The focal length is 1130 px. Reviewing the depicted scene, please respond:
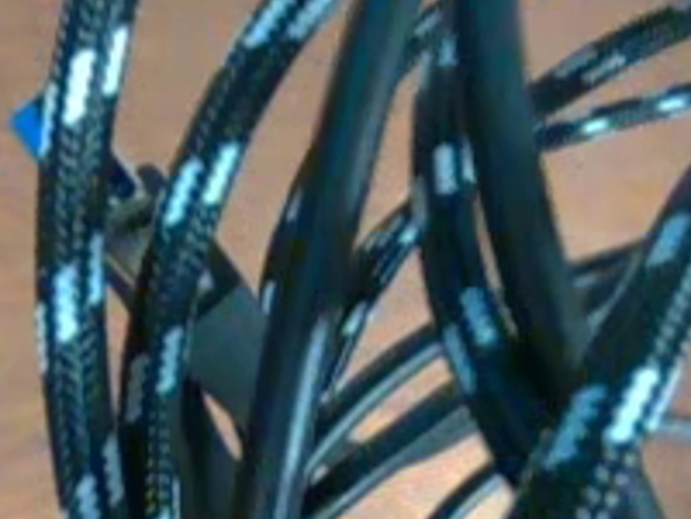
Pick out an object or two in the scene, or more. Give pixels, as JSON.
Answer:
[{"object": "black cable", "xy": [361, 188]}, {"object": "braided cable", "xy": [84, 254]}]

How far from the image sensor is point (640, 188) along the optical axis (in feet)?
1.533

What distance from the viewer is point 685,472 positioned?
449mm

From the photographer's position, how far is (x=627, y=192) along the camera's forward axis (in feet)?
1.524

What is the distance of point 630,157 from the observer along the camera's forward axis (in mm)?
468

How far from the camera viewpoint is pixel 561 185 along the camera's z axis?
453 millimetres
